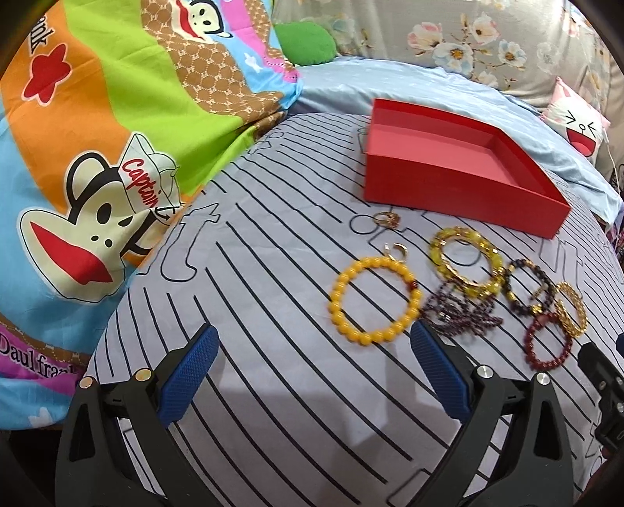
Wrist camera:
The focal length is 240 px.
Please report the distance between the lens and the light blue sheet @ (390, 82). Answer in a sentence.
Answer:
I'd estimate 510 millimetres.
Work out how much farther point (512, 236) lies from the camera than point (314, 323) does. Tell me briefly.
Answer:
35 millimetres behind.
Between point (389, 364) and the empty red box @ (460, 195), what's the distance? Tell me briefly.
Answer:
Close to 154 millimetres.
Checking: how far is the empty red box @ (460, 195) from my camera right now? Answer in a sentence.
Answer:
It's 178 millimetres away.
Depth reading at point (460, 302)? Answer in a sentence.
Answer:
Point (460, 302) sits about 139 millimetres away.
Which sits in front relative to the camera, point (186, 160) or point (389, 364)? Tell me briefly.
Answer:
Looks like point (389, 364).
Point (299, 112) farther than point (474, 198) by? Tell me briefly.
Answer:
Something like 321 millimetres.
